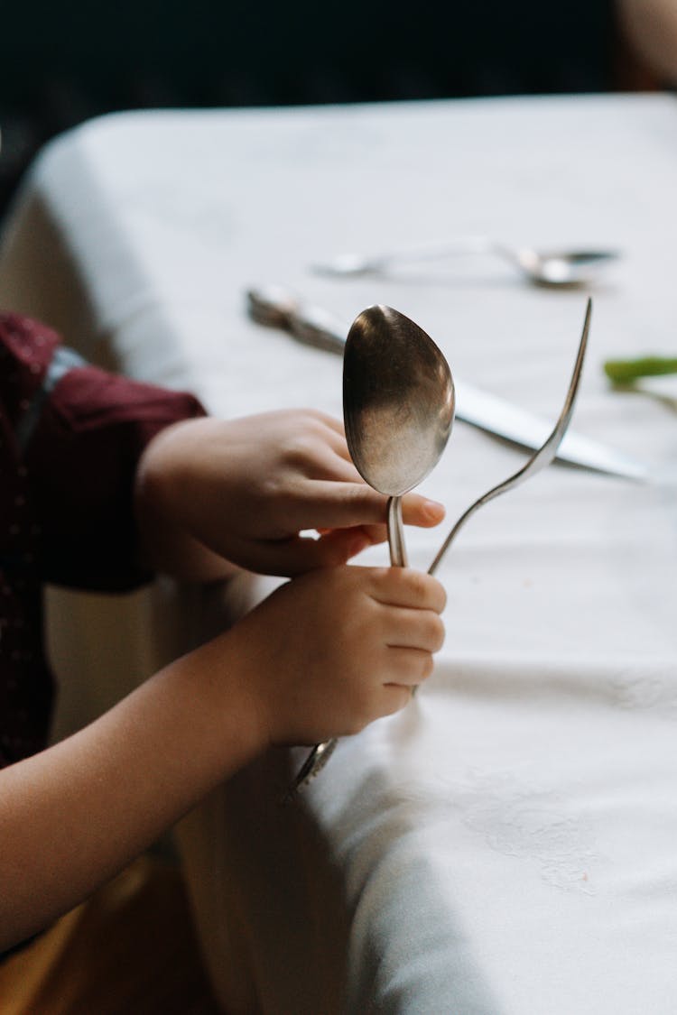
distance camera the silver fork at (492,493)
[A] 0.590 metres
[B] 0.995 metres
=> A
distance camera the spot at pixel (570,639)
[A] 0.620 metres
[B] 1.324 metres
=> A
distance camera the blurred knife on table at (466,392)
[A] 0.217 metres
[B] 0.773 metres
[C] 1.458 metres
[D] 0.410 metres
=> B
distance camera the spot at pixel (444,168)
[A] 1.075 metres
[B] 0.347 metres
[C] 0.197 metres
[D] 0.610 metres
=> A
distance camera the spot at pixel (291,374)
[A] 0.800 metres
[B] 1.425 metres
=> A
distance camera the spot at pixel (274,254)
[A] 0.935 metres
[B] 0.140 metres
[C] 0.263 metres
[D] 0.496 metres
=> A
